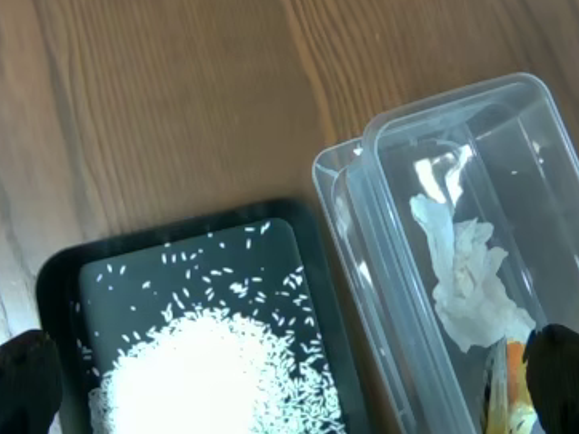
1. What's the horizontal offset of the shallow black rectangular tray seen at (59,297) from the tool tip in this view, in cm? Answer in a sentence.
To line the gripper up with the shallow black rectangular tray seen at (59,297), it needs to move 16.0 cm left.
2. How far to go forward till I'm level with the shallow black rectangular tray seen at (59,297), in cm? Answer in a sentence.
Depth-wise, along the approach, the shallow black rectangular tray seen at (59,297) lies in front of the fingers by 21.4 cm.
